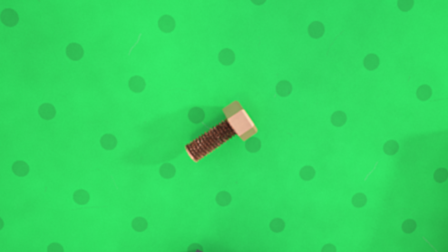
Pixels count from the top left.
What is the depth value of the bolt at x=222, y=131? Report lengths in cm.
Approximately 17.0cm

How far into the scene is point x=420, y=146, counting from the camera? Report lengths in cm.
Approximately 18.3cm

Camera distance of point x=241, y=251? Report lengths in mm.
Approximately 193mm

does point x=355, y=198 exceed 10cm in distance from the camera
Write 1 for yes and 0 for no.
1

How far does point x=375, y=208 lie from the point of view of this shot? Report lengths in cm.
Approximately 18.9cm

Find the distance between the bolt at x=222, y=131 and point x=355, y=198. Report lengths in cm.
Approximately 9.3cm

